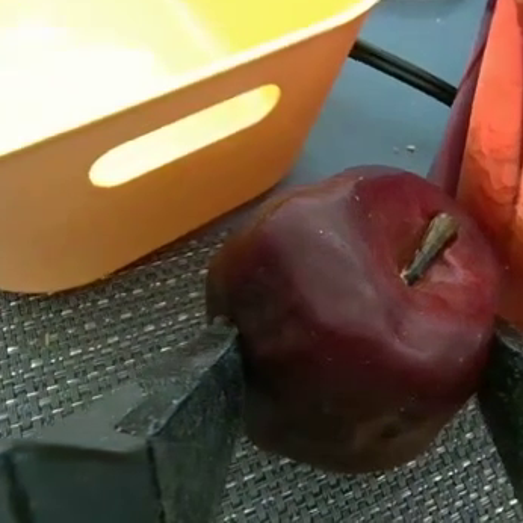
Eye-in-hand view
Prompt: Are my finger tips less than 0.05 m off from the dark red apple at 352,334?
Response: yes

